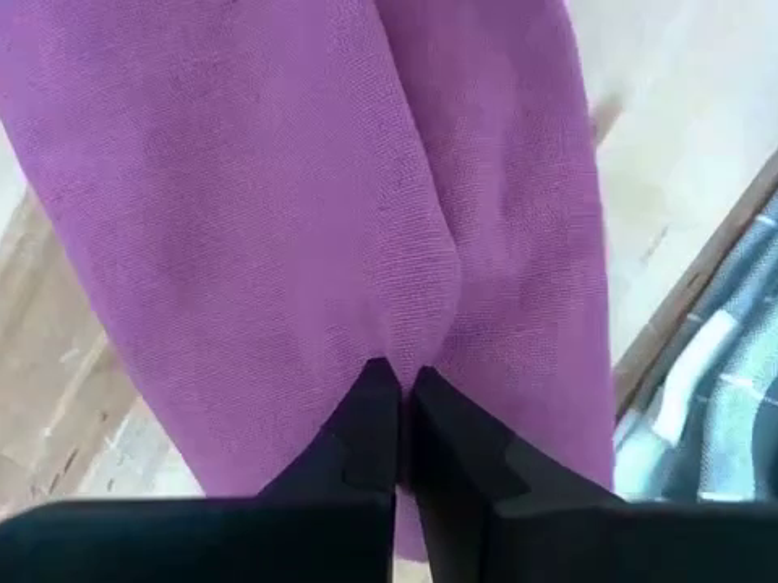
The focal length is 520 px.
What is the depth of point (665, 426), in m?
0.156
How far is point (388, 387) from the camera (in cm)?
9.1
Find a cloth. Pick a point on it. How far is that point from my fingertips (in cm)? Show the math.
Where the fingertips would meet: at (403, 382), depth: about 10.9 cm
Cloth: at (308, 161), depth: about 11.8 cm
Ahead = object depth - fingertip depth = 11.8 - 10.9 = 0.9 cm
Right of the fingertips: about -2.1 cm
Down from the fingertips: about -4.8 cm
Straight-line distance = sqrt(ahead^2 + right^2 + down^2) = sqrt(0.9^2 + (-2.1)^2 + (-4.8)^2) = 5.3 cm
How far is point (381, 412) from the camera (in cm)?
8.0
